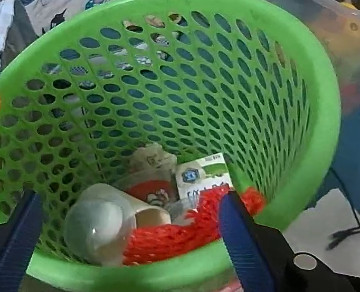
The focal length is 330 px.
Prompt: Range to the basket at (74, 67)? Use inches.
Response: ~12.0 in.

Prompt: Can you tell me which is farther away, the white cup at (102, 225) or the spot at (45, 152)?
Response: The spot at (45, 152).

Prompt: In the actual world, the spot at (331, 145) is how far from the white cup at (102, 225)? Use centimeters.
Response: ~18.2 cm.

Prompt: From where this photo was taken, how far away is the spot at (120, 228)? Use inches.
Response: ~9.9 in.

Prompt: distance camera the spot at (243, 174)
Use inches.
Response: ~15.8 in.

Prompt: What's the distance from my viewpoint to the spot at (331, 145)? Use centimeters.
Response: ~15.2 cm.

